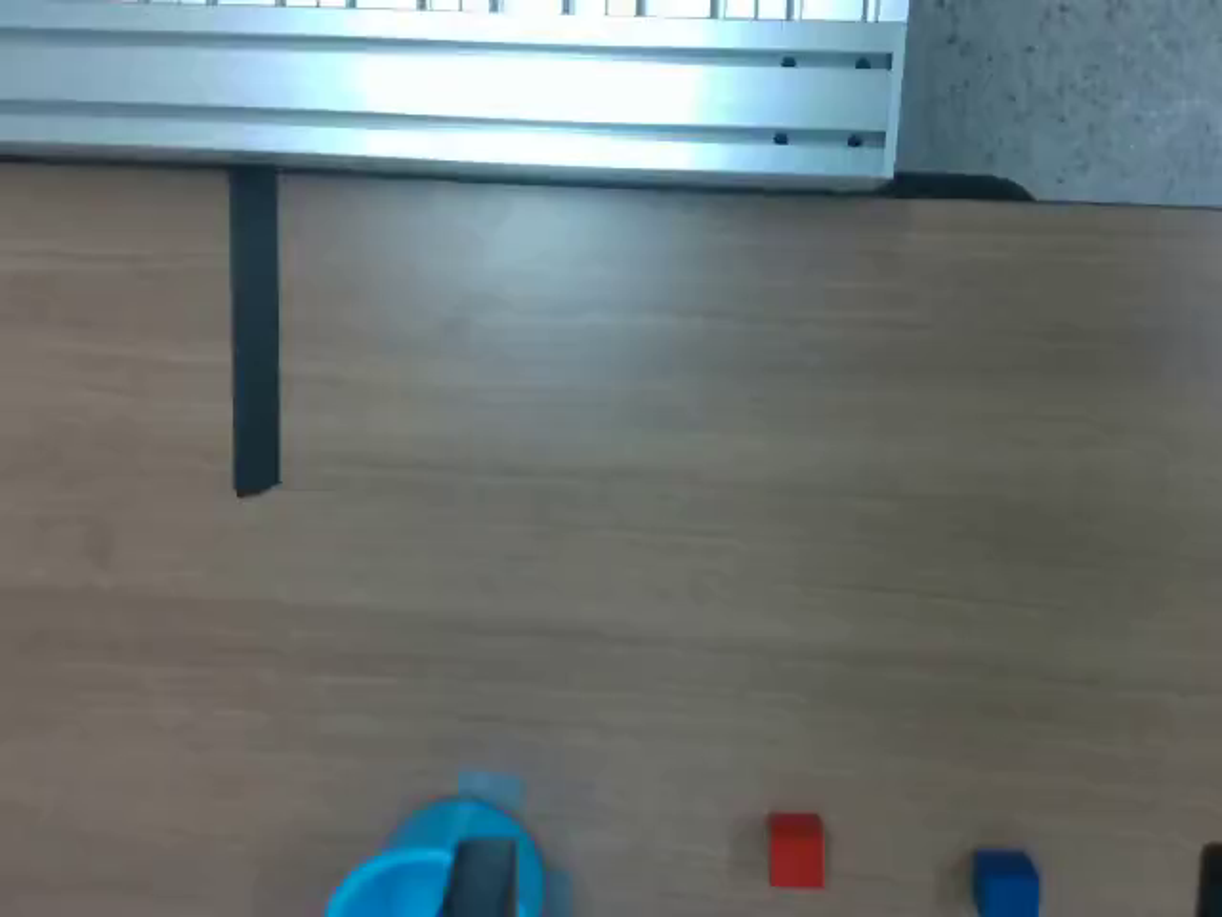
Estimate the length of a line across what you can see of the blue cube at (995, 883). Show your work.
Real span ≈ 2.9 cm
Opposite edges: (972, 883), (1037, 883)
Apparent span = 1037 − 972 = 65 px
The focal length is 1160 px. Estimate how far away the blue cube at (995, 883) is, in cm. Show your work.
Depth = focal length × real span ÷ apparent span = 1160 × 2.9 ÷ 65 = 51.8 cm
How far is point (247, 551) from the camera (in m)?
0.584
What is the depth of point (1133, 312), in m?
0.527
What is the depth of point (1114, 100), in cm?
131.0
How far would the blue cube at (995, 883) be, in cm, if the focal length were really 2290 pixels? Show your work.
Depth = focal length × real span ÷ apparent span = 2290 × 2.9 ÷ 65 = 102.2 cm
